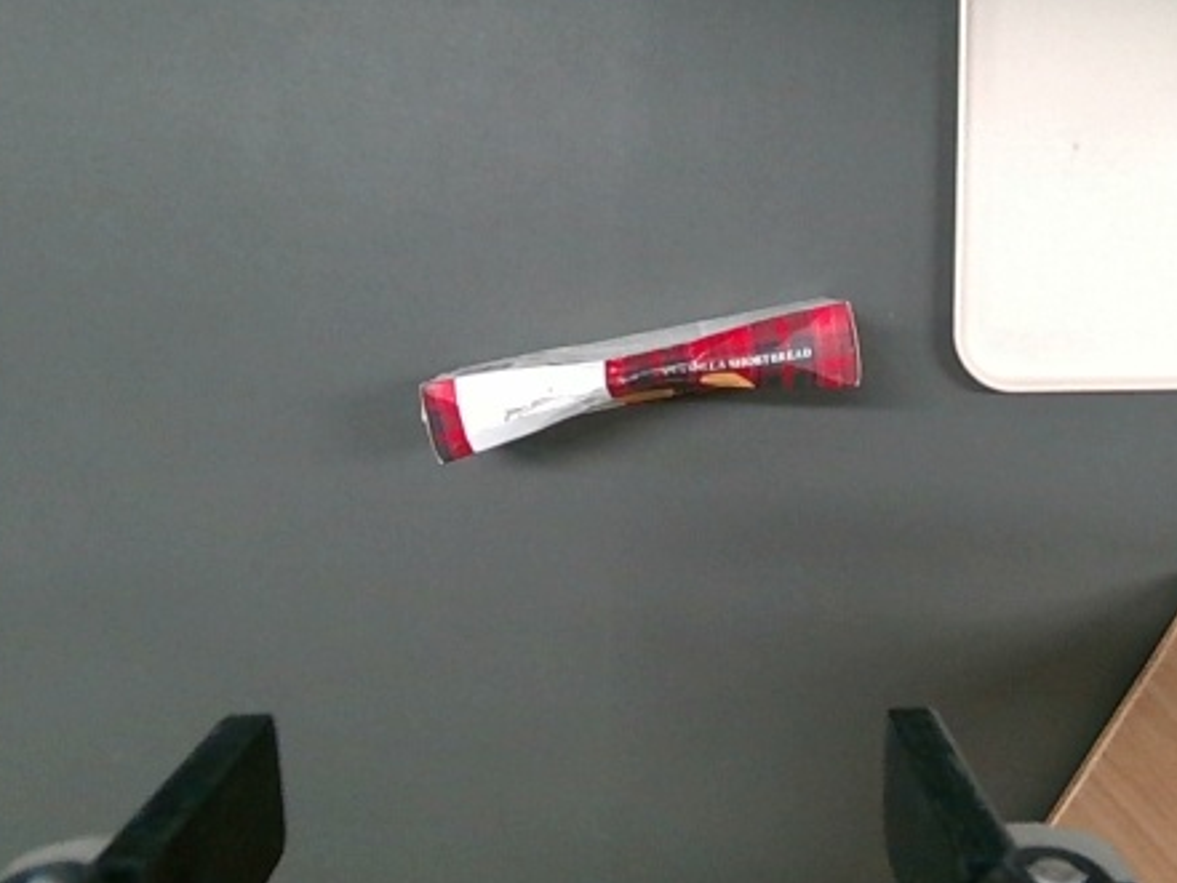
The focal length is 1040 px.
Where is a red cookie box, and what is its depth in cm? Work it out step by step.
Location: (644, 377)
Endpoints: (421, 420), (857, 340)
Apparent span = √((857 - 421)² + (420 - 340)²) = 443 px
True span ≈ 21.4 cm
Distance = focal length × true span / apparent span = 1040 × 21.4 / 443 = 50.2 cm
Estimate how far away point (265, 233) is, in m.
0.595
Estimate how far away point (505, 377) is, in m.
0.498
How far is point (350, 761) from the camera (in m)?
0.642
